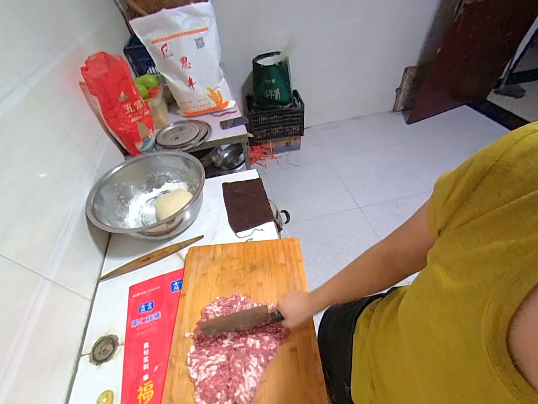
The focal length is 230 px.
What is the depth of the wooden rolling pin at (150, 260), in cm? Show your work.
Edges: (99, 279), (203, 236)
Real span ≈ 38.0 cm
Span in the image = √((203 - 99)² + (279 - 236)²) = 113 px
Depth = focal length · real span / span in the image = 230 · 38.0 / 113 = 77.3 cm
